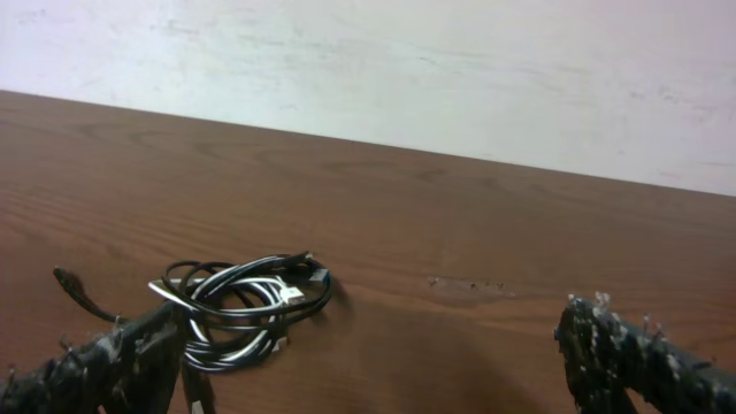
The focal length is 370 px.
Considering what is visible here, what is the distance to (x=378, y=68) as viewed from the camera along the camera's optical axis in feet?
1.82

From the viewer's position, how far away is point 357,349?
0.29m

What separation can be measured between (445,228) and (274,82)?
357 millimetres

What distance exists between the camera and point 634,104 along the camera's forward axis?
533 mm

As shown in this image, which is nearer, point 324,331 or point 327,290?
point 327,290

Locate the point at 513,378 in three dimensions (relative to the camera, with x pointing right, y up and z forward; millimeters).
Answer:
(111, -129, 276)

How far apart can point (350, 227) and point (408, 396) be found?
20.2 cm

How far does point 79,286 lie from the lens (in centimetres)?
31.5

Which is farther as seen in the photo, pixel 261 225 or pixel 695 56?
pixel 695 56

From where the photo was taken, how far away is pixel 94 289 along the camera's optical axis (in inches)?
12.37

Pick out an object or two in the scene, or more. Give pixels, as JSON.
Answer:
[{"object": "cables", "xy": [243, 309]}]

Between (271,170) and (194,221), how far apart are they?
0.463 feet

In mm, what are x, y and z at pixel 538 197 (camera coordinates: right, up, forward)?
(245, 12, 523)

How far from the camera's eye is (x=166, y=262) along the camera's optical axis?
1.143ft

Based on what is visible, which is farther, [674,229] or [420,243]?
[674,229]

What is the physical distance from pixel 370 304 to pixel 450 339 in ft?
0.24

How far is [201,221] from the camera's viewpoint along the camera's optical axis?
409 mm

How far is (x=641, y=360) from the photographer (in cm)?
6.7
